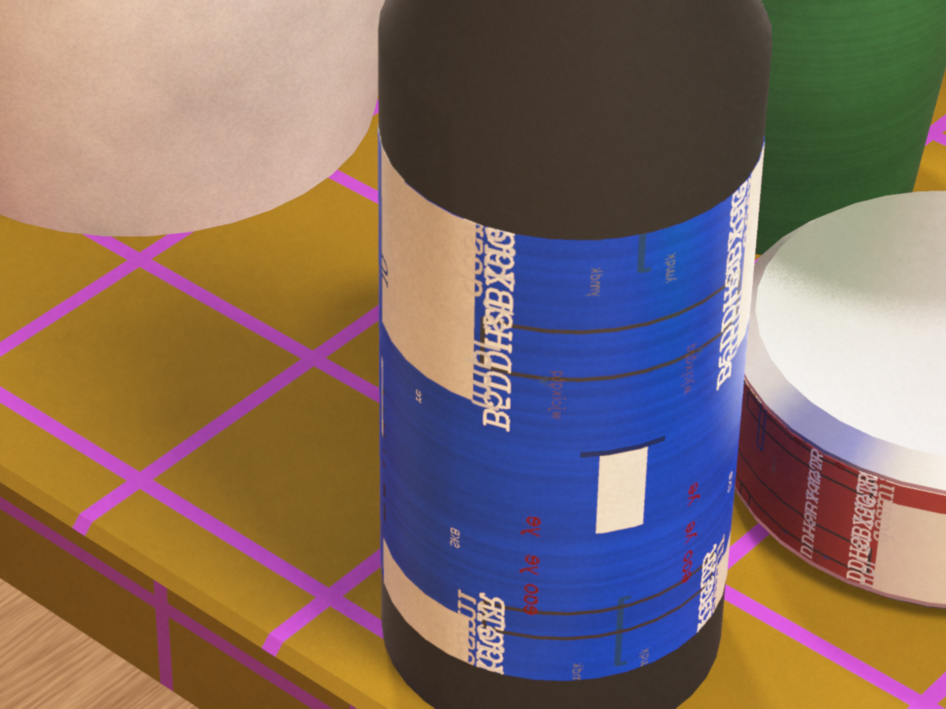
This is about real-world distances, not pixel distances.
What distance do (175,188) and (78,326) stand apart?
0.035 meters

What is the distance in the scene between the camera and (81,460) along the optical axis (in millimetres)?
593

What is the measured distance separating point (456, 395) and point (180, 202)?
0.517 feet

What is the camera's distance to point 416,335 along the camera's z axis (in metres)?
0.498

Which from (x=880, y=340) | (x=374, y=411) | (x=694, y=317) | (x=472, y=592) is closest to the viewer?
(x=694, y=317)

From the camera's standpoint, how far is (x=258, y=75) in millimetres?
623

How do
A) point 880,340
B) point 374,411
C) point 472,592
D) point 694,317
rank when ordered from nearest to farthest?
point 694,317 < point 472,592 < point 880,340 < point 374,411

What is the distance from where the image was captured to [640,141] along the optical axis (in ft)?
1.518

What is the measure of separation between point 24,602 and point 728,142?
3.584ft

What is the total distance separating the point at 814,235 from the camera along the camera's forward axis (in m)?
0.591

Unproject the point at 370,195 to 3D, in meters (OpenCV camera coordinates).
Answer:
(-0.021, -0.032, 0.658)

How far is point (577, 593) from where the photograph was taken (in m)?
0.517

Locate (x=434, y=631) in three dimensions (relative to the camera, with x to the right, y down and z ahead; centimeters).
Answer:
(-0.6, 4.6, 53.4)

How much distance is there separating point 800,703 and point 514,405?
8.9 centimetres

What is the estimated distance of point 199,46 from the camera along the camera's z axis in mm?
611

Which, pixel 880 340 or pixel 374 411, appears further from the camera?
pixel 374 411

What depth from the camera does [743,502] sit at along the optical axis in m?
0.581

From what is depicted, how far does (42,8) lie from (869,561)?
0.607 feet

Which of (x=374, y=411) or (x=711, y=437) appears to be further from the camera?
(x=374, y=411)

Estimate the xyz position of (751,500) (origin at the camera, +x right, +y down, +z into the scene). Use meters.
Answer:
(0.050, 0.026, 0.577)

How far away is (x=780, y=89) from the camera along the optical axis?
24.13 inches

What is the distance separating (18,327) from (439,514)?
139mm

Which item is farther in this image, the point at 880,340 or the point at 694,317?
the point at 880,340
